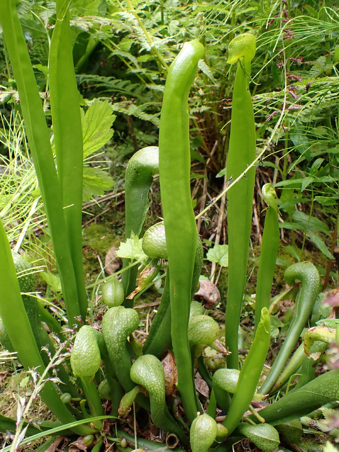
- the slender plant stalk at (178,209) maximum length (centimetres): 34.2
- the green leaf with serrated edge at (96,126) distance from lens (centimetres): 68.2
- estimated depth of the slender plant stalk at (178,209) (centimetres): 43.5
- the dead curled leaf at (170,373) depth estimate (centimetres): 57.9
